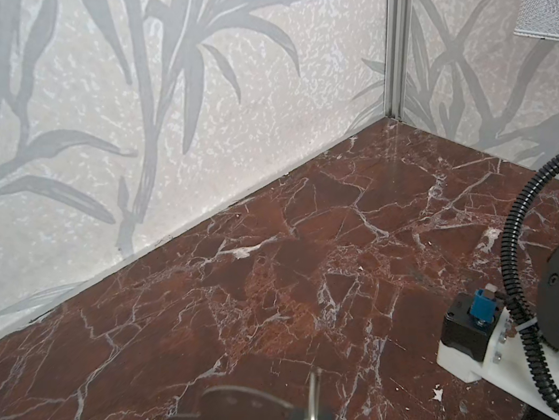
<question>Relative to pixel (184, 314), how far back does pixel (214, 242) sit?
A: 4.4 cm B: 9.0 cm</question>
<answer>B: 9.0 cm</answer>
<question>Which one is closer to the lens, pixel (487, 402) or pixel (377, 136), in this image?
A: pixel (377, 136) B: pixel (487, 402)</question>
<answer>B: pixel (487, 402)</answer>
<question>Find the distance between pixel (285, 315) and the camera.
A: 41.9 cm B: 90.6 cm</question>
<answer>A: 41.9 cm</answer>
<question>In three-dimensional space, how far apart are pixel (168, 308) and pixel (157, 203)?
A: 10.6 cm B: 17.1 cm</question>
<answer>B: 17.1 cm</answer>
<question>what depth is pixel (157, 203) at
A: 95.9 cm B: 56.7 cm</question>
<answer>B: 56.7 cm</answer>
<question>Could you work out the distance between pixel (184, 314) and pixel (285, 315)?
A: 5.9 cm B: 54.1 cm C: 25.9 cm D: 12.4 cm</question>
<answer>D: 12.4 cm</answer>
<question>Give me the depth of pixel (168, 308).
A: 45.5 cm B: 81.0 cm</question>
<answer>A: 45.5 cm</answer>
